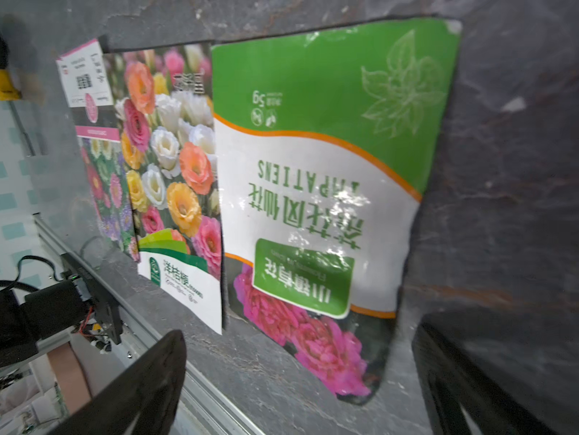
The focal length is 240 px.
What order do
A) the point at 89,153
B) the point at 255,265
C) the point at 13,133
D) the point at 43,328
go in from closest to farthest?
the point at 255,265 → the point at 89,153 → the point at 43,328 → the point at 13,133

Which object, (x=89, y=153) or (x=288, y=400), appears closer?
(x=288, y=400)

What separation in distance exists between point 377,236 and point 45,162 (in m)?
0.50

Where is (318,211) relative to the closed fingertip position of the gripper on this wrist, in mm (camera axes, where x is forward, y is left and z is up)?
(7, -8, 51)

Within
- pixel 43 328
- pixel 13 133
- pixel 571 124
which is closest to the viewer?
pixel 571 124

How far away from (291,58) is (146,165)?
5.68 inches

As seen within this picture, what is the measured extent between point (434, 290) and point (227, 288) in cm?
12.4

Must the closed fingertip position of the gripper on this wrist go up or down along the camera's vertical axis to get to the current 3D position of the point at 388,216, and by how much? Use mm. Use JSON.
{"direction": "up", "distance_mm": 49}

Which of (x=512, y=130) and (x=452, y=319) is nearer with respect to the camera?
(x=512, y=130)

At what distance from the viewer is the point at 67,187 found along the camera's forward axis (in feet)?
1.11

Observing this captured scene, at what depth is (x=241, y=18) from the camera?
0.356 feet

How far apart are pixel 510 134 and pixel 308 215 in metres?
0.07

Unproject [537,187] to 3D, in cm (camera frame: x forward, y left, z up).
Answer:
(6.4, -6.9, 0.8)

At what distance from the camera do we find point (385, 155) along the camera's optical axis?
8.1cm

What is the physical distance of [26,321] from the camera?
326 mm

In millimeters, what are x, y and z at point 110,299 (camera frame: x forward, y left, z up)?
(335, 237, -102)

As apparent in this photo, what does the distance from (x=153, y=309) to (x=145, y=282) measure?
0.090 feet

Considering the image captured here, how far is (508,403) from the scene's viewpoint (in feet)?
0.20

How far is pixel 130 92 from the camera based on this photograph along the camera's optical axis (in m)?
0.17

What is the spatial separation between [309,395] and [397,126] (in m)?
0.14

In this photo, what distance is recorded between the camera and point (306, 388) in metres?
0.14

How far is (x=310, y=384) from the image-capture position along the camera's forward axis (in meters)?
0.14

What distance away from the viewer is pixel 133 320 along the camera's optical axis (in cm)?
30.9

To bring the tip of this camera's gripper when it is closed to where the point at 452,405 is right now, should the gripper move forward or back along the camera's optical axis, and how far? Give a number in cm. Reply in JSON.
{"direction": "back", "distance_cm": 1.9}

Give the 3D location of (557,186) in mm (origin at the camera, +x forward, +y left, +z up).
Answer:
(62, -72, 8)

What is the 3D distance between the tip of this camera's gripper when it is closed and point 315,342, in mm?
29

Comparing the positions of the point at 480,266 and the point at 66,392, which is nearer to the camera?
the point at 480,266
